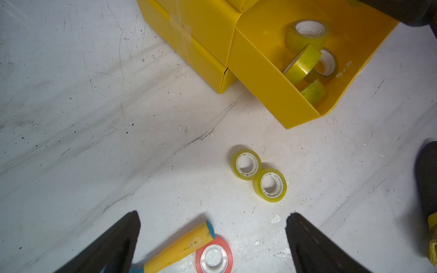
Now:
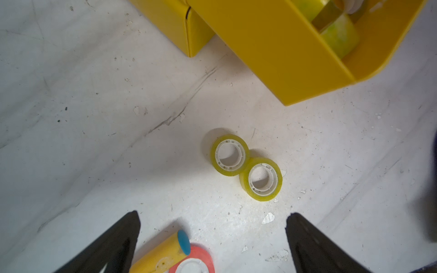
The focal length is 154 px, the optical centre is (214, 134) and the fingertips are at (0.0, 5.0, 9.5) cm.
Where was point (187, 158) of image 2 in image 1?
[214, 165]
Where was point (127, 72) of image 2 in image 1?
[175, 102]
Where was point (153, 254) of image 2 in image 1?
[187, 236]
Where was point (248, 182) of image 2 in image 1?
[260, 186]
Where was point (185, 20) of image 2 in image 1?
[223, 75]
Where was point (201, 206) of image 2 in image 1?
[223, 203]
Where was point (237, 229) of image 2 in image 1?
[250, 225]
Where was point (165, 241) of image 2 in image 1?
[195, 228]
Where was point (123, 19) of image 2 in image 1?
[175, 67]
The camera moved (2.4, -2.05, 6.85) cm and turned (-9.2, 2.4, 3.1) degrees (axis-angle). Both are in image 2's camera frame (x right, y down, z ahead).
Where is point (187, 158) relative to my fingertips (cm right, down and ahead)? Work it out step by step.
Same point in image 1: (214, 165)
Lens distortion: small
With the camera's turn undone = (214, 165) rotated by (9.2, -2.4, -3.1) degrees = (209, 140)
Disparity in x = 209 - 187 = 22 px
Pixels from centre = 209 - 214 = -5 px
Depth = (focal length × move right - pixels from centre × move ahead) / disparity = (154 × 2.4 - (-5) × 6.85) / 22 = (369.6 - (-34.25)) / 22 = 403.85 / 22 = 18.4 cm
Right of the camera ≈ -3.3 cm
Down from the camera ≈ 2.7 cm
From the fingertips = (right, down, depth) - fingertips = (-3.3, 2.7, 18.4) - (0.0, 5.0, 9.5) = (-3.3, -2.3, 8.9) cm
Between the fingers? no
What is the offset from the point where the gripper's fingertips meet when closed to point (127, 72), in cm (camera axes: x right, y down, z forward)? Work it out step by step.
Same point in image 1: (175, 102)
Lens distortion: small
With the camera's turn undone = (175, 102) rotated by (9.2, -2.4, -3.1) degrees = (164, 77)
Disparity in x = 164 - 127 = 37 px
Pixels from centre = 164 - 214 = -50 px
Depth = (focal length × move right - pixels from centre × move ahead) / disparity = (154 × 2.4 - (-50) × 6.85) / 37 = (369.6 - (-342.5)) / 37 = 712.1 / 37 = 19.2 cm
Right of the camera ≈ -10.9 cm
Down from the camera ≈ -7.3 cm
From the fingertips = (right, down, depth) - fingertips = (-10.9, -7.3, 19.2) - (0.0, 5.0, 9.5) = (-10.9, -12.3, 9.7) cm
Between the fingers? no
